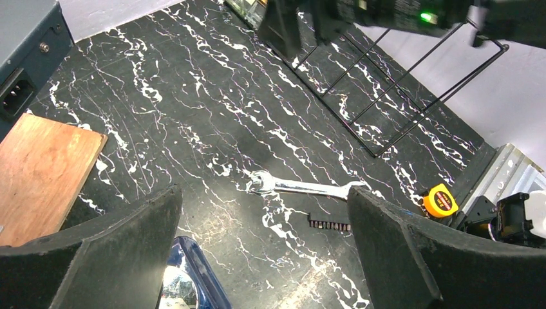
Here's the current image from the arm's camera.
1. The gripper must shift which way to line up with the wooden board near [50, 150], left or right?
Left
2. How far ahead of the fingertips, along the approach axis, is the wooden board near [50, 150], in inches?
7.8 in
